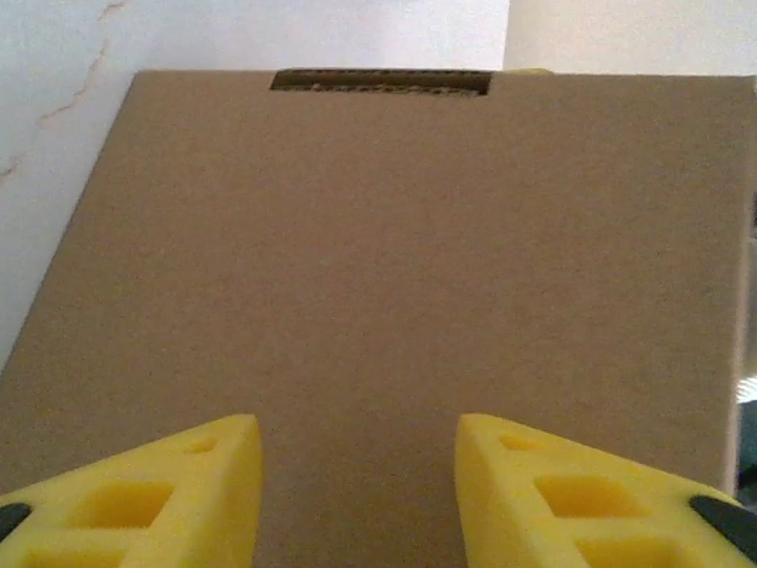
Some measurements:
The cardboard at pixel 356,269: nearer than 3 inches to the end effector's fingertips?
yes
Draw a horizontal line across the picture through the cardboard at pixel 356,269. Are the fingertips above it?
no
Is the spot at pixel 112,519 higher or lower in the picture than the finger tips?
lower
